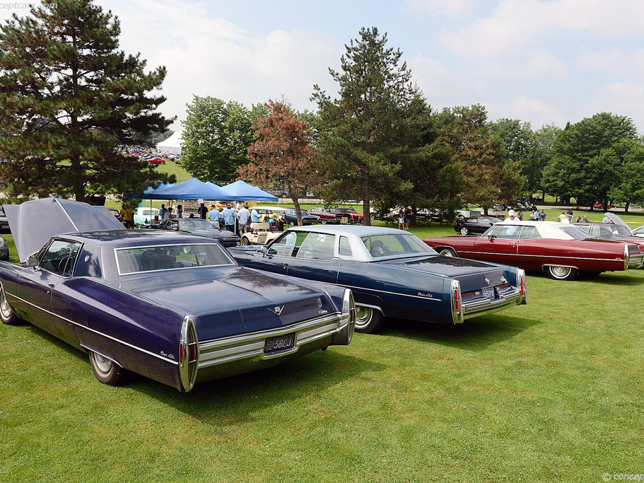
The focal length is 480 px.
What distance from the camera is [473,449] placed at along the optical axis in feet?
11.3

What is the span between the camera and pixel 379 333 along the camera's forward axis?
6.71 m

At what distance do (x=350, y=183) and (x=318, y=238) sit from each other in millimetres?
26519

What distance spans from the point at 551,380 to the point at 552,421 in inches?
42.4

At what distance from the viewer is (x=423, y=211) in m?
42.9

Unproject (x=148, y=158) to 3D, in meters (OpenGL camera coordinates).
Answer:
(-9.91, 4.76, -27.35)

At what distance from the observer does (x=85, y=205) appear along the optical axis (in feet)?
37.3

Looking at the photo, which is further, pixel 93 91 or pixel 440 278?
pixel 93 91

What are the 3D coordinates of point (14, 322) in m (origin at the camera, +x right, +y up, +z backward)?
(-4.33, -1.15, -6.80)

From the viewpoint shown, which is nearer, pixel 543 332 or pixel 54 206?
pixel 543 332

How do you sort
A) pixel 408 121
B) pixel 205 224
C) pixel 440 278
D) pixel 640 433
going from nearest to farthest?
pixel 640 433
pixel 440 278
pixel 205 224
pixel 408 121

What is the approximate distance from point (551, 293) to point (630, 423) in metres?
6.56

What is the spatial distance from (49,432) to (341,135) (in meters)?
30.1

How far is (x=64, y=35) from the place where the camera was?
21.0 m

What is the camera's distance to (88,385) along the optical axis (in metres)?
4.65

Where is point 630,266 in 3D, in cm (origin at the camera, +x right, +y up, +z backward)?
(753, -62, -1145)

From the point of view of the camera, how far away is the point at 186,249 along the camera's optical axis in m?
5.53

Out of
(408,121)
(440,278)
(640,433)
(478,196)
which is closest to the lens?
(640,433)

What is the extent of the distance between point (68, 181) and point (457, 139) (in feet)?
125

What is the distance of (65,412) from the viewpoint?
405 cm

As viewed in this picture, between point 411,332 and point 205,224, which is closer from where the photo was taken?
point 411,332

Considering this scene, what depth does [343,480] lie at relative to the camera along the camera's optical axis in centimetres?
305

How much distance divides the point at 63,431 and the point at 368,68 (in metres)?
32.0
